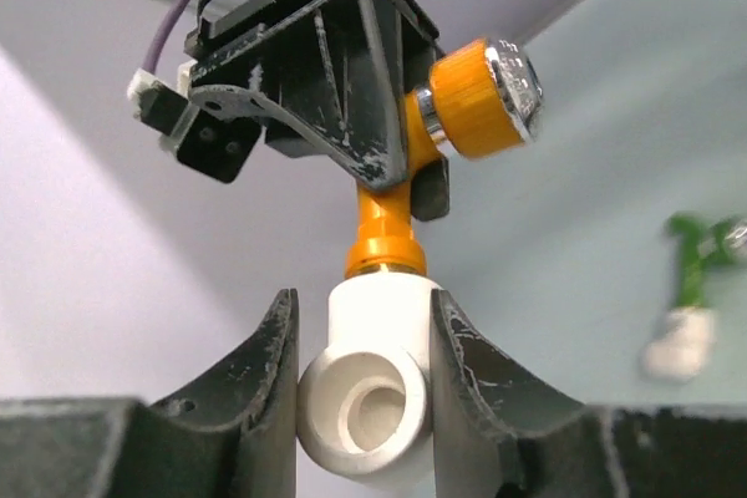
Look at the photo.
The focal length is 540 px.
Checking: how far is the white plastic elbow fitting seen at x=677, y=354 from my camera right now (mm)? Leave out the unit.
460
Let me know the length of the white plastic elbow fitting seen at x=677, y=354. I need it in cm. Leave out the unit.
7.1
